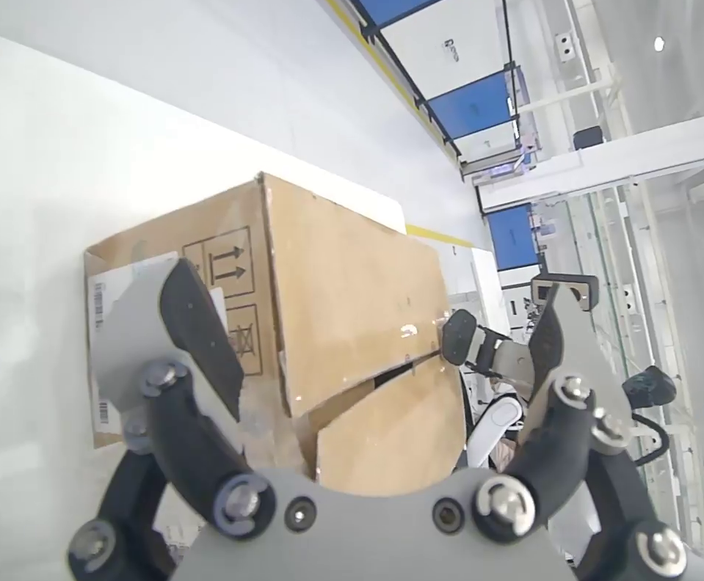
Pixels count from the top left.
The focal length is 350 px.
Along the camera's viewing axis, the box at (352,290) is 0.2 metres out.
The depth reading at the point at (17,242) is 0.2 metres.
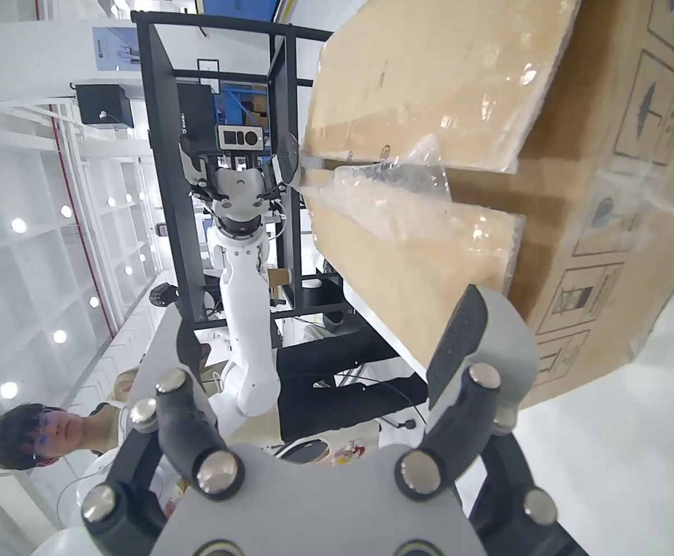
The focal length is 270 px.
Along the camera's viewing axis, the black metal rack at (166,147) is 0.7 metres out.
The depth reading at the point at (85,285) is 4.4 metres.
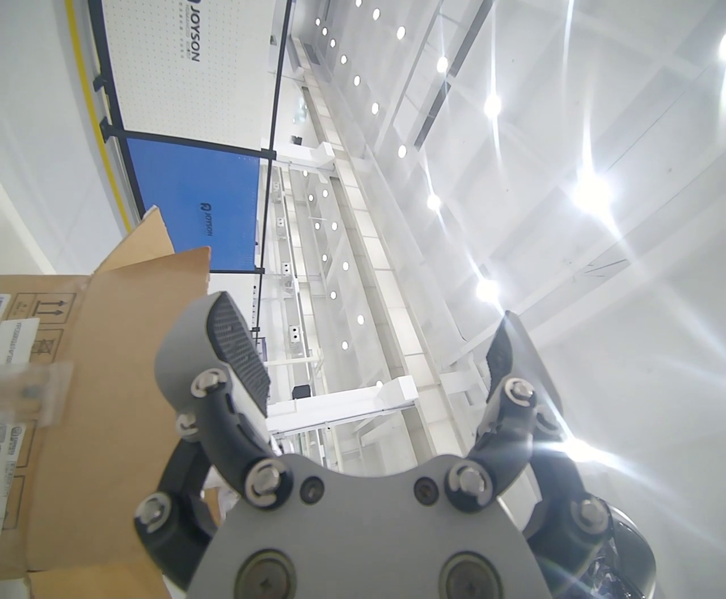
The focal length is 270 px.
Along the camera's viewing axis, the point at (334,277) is 9.0 metres out.
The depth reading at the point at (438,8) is 5.2 metres.
